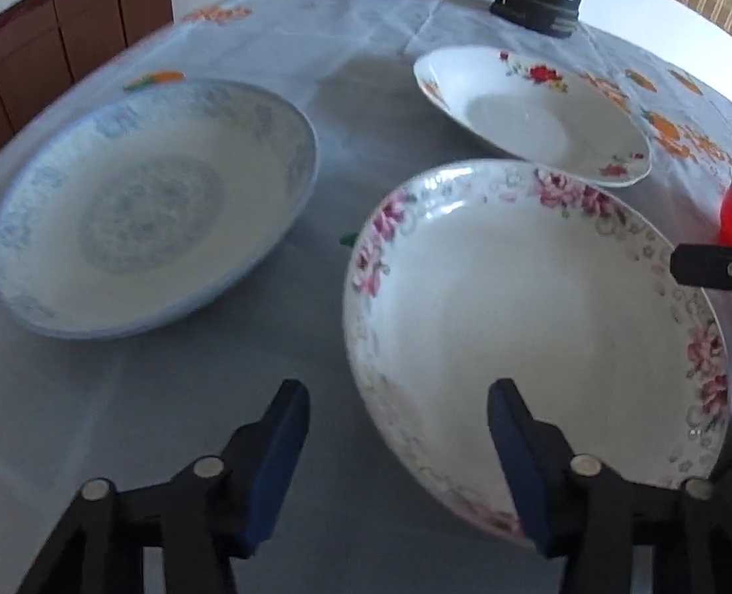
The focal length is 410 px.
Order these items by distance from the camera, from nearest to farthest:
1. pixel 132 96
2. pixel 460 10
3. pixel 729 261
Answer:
1. pixel 729 261
2. pixel 132 96
3. pixel 460 10

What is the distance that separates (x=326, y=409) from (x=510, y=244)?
0.377ft

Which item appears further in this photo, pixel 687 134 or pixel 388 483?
pixel 687 134

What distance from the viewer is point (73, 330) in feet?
0.376

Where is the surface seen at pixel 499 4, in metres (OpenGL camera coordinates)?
(0.184, 0.423, -0.447)

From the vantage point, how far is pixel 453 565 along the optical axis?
4.40 inches

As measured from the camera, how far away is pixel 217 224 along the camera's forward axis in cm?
18.0

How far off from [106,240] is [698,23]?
84.53 inches

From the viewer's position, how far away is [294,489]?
124mm

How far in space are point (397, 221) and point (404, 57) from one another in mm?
241

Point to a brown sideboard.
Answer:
(45,32)

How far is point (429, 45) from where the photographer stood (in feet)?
1.117

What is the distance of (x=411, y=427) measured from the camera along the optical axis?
0.131 m

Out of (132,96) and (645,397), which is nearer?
(645,397)

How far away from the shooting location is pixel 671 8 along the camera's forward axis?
1.028m

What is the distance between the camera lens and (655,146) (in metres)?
0.287

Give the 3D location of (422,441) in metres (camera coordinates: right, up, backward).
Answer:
(0.019, -0.049, -0.131)

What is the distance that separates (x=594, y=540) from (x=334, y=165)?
209mm
